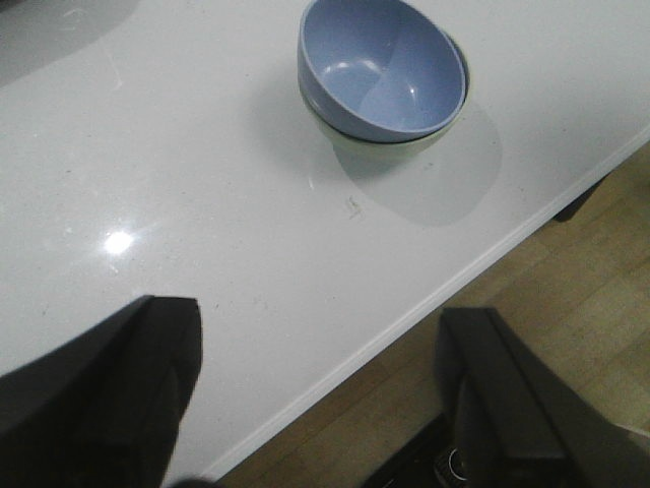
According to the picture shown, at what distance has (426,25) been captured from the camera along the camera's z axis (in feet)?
1.338

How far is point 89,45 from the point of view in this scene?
1.560 feet

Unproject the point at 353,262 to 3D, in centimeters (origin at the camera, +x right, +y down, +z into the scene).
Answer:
(2.2, 3.2, 38.1)

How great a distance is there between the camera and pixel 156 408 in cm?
8.2

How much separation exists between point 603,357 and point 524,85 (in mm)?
903

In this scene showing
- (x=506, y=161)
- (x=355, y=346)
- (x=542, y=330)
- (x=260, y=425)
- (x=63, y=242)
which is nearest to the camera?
(x=260, y=425)

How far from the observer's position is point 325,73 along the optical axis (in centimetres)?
40.4

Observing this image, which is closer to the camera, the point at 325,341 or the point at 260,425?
the point at 260,425

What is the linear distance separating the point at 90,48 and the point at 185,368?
1.519 feet

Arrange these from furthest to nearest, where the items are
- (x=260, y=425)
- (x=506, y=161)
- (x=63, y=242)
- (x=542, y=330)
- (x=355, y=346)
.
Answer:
(x=542, y=330)
(x=506, y=161)
(x=63, y=242)
(x=355, y=346)
(x=260, y=425)

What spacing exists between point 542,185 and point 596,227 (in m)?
0.975

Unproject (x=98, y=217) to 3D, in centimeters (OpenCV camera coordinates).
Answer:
(-18.1, -0.3, 39.9)

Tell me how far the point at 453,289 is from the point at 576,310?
0.934m

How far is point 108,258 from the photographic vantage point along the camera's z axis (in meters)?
0.384

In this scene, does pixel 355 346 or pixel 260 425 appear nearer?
pixel 260 425

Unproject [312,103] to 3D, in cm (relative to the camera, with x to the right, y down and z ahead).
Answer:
(-1.0, -8.5, 36.0)

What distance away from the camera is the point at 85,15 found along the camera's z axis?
1.612ft

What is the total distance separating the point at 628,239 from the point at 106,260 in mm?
1245

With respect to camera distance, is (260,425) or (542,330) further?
(542,330)

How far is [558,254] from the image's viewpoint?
3.996 feet

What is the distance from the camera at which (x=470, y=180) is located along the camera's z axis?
1.349 feet

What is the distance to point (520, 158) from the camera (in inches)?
16.51

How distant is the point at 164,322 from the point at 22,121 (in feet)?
1.391
